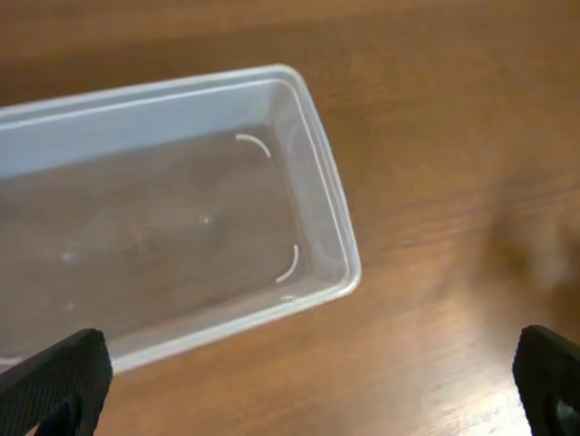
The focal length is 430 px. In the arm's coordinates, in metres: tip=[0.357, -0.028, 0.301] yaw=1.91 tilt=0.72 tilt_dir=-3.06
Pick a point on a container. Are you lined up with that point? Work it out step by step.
Container: pixel (126, 211)
Spot straight below the gripper: (244, 315)
Gap right in the image ≈ -0.103 m
Gap up in the image ≈ 0.086 m
Image right, in the arm's axes = (cos(yaw), sin(yaw)) = (cos(1.91), sin(1.91)) = (-0.333, 0.943)
Image up, in the arm's axes = (-sin(yaw), cos(yaw)) = (-0.943, -0.333)
Move = gap right · image right + gap up · image up = -0.103 · (-0.333, 0.943) + 0.086 · (-0.943, -0.333) = (-0.047, -0.126) m
New position = tip + move = (0.357, -0.028) + (-0.047, -0.126) = (0.310, -0.154) m
Length of the move = √((-0.047)² + (-0.126)²) = 0.134 m
Lined up (within 0.02 m)? 0.134 ≥ 0.02, so no
